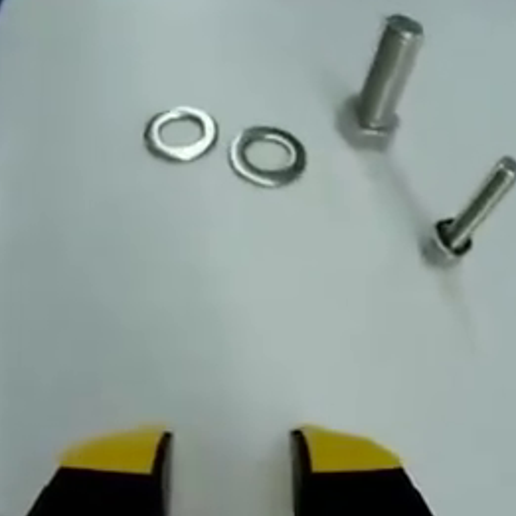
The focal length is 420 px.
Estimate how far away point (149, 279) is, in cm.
16.2
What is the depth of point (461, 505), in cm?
11.6
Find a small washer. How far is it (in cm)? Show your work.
Pixel: (256, 135)
Edges: (230, 157), (305, 157)
Size in pixels = 305 − 230 = 75 px
Physical size ≈ 3.6 cm
Distance = focal length × physical size ÷ size in pixels = 420 × 3.6 ÷ 75 = 20.2 cm
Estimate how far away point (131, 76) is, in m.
0.225
